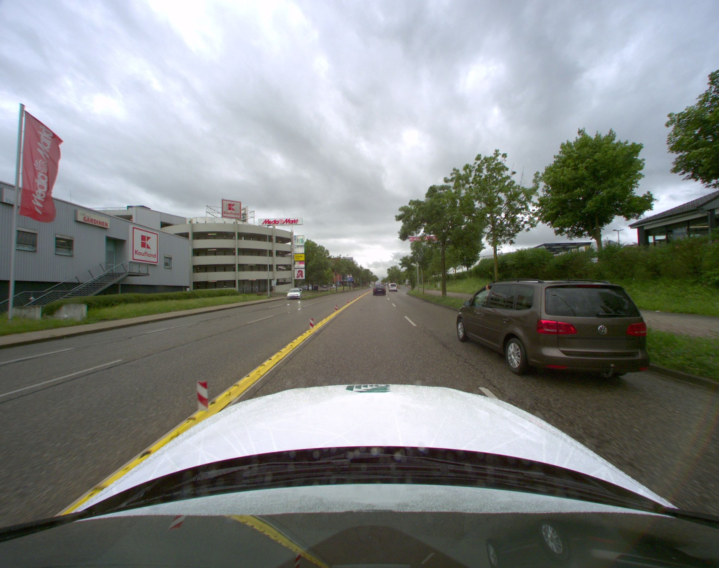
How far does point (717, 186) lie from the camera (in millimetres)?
13950

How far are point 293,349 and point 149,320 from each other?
42.7 ft

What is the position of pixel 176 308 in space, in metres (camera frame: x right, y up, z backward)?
(-14.21, -1.97, -20.32)

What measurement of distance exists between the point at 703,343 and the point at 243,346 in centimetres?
922

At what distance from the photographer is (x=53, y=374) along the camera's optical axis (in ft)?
17.5

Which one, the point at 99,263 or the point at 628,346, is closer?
the point at 628,346

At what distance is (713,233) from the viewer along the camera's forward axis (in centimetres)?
1148

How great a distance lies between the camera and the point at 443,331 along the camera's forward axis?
8814 millimetres

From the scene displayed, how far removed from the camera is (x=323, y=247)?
70157mm

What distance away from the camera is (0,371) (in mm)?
5823

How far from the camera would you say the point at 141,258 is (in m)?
31.3

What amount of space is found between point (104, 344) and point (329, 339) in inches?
294

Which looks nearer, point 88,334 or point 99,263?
point 88,334

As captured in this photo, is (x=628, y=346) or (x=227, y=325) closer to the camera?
(x=628, y=346)

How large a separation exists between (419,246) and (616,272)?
58.5 feet

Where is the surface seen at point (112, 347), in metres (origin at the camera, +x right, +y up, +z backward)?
(-7.49, -1.90, -8.00)

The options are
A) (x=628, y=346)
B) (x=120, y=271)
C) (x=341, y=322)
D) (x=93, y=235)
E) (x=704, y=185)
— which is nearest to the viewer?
(x=628, y=346)

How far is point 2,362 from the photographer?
6.73 metres

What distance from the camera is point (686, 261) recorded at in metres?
12.6

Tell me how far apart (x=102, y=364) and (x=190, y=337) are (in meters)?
3.07

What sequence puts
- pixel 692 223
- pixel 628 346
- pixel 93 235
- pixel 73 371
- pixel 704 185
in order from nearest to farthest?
pixel 628 346, pixel 73 371, pixel 704 185, pixel 692 223, pixel 93 235

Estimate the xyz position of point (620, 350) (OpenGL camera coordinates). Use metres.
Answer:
(3.22, -0.84, -3.39)

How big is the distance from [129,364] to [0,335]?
1005 cm
